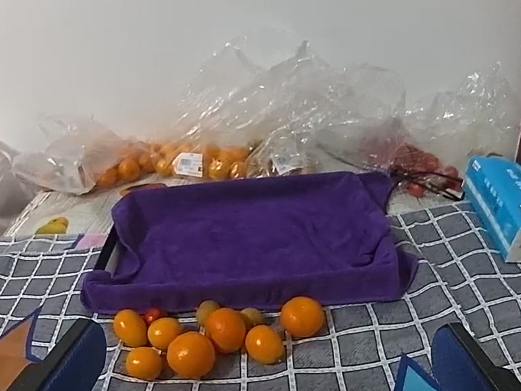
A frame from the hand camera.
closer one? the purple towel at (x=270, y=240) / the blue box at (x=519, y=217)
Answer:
the blue box
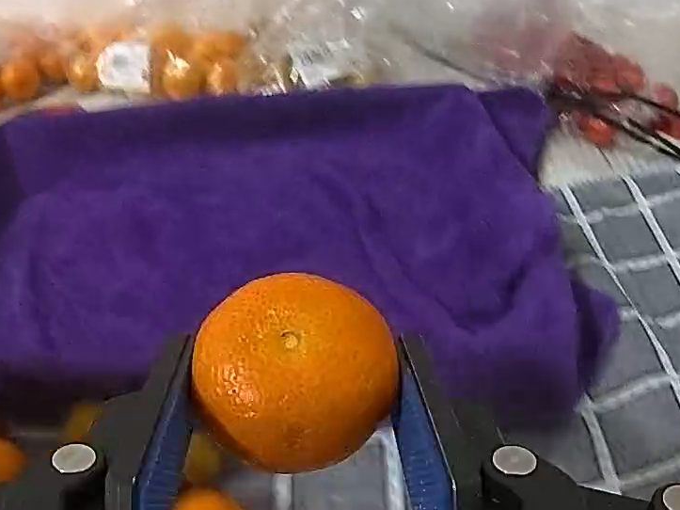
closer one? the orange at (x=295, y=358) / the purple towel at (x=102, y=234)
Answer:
the orange
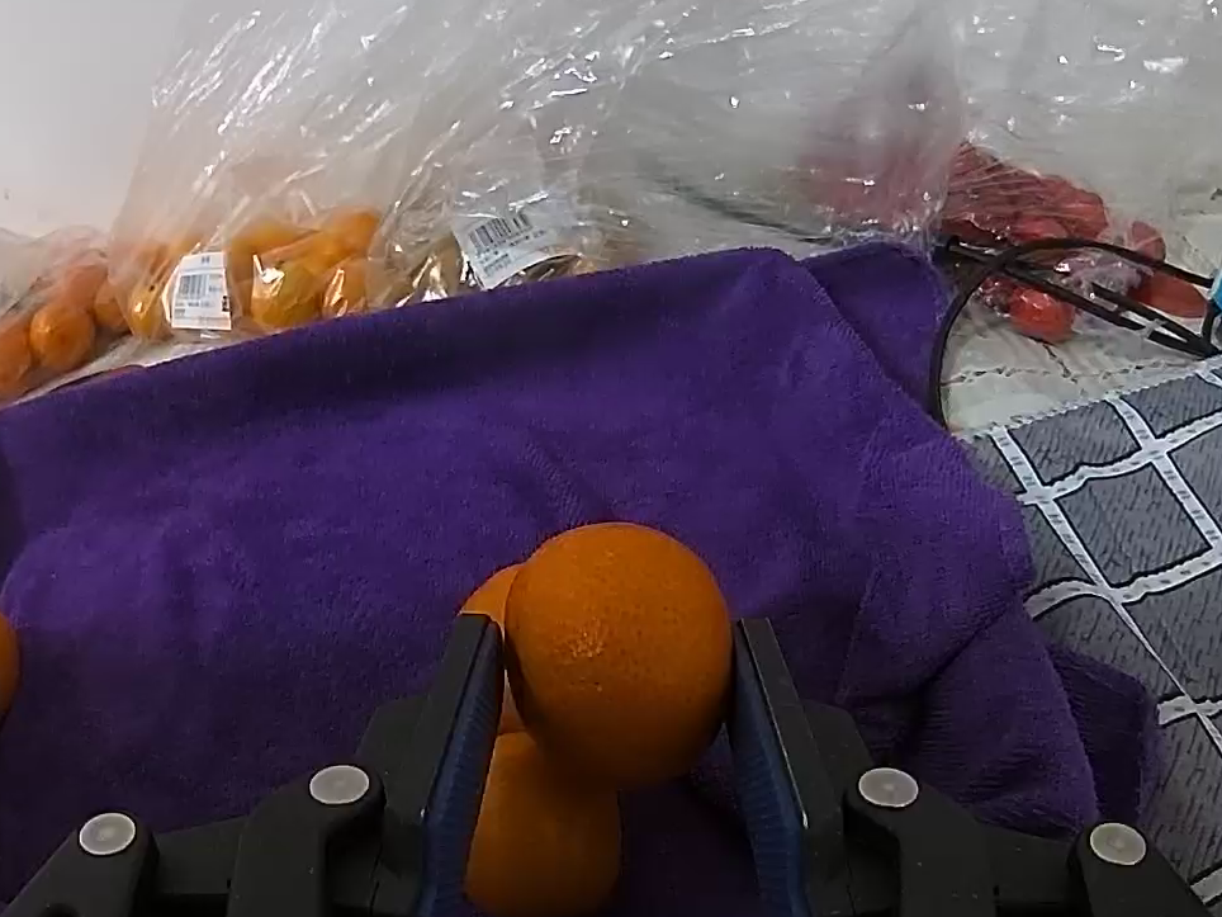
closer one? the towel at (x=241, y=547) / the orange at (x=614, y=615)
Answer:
the orange
